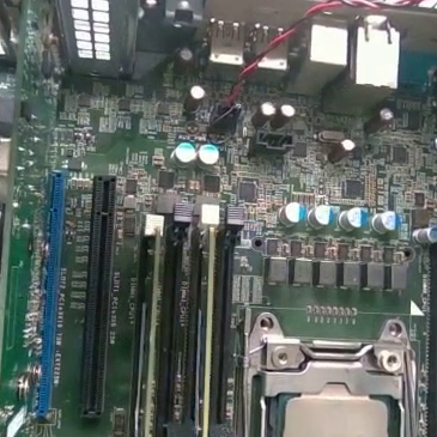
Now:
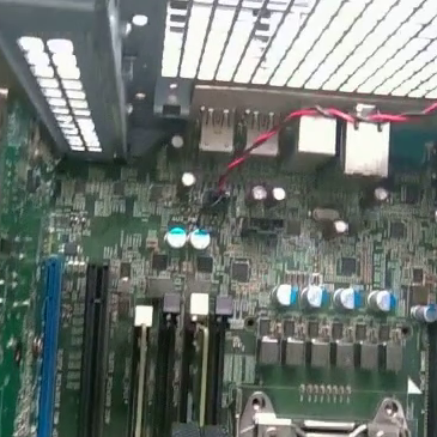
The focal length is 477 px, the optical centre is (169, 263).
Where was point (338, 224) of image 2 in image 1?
[345, 143]
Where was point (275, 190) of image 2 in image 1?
[284, 107]
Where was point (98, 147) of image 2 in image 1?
[107, 54]
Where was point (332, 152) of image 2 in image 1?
[342, 64]
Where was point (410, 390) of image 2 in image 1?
[412, 312]
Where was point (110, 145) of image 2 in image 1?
[119, 54]
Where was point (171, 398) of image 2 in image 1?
[178, 318]
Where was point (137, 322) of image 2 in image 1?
[147, 232]
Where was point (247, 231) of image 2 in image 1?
[254, 150]
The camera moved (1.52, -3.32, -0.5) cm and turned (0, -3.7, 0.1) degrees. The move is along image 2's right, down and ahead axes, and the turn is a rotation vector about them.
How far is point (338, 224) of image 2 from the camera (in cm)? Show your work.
Match in image 1: (345, 143)
Lens distortion: small
With the camera's turn undone = (345, 143) rotated by (0, 3.7, -0.1) degrees = (381, 139)
Shift in y = 139 - 224 = -85 px
Pixels from centre = 139 - 263 = -124 px
Depth = (focal length * move down - pixels from centre * move ahead) / shift = (477 * (-3.32) - (-124) * (-0.5)) / (-85) = (-1583.64 - 62) / (-85) = -1645.64 / (-85) = 19.4 cm
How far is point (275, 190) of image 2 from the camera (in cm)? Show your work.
Match in image 1: (284, 107)
Lens distortion: small
With the camera's turn undone = (284, 107) rotated by (0, 3.7, -0.1) degrees = (317, 104)
Shift in y = 104 - 190 = -86 px
Pixels from centre = 104 - 263 = -159 px
Depth = (focal length * move down - pixels from centre * move ahead) / shift = (477 * (-3.32) - (-159) * (-0.5)) / (-86) = (-1583.64 - 79.5) / (-86) = -1663.14 / (-86) = 19.3 cm
